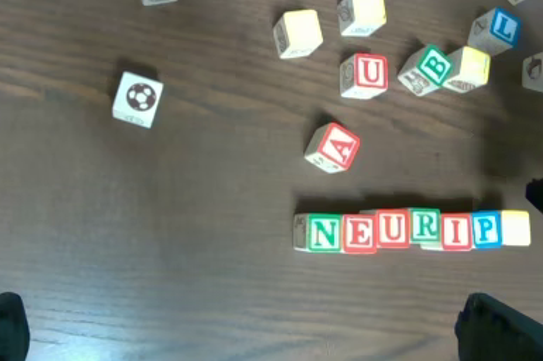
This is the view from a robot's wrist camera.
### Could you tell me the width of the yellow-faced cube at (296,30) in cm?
About 3.7 centimeters

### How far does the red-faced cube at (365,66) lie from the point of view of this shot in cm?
About 38.9 centimeters

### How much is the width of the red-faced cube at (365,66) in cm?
About 3.9 centimeters

